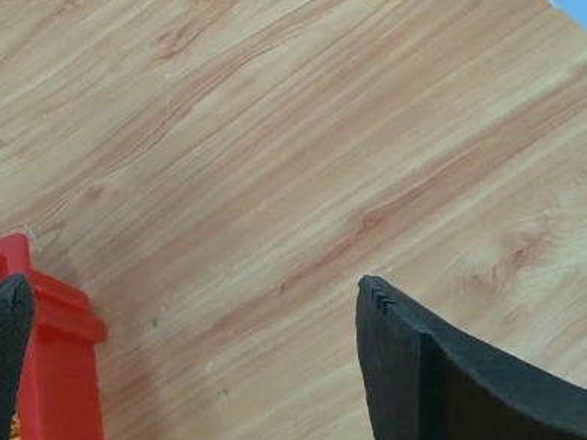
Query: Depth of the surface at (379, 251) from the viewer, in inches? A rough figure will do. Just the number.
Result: 13
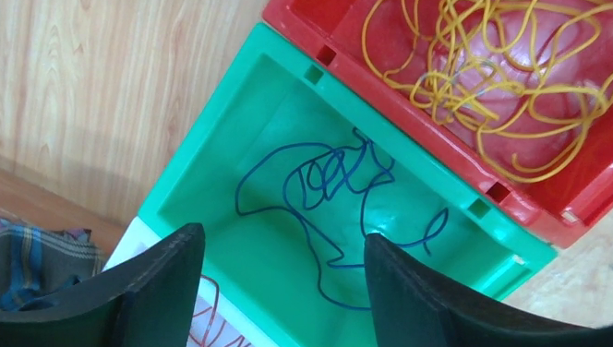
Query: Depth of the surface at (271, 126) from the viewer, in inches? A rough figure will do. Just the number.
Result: 10
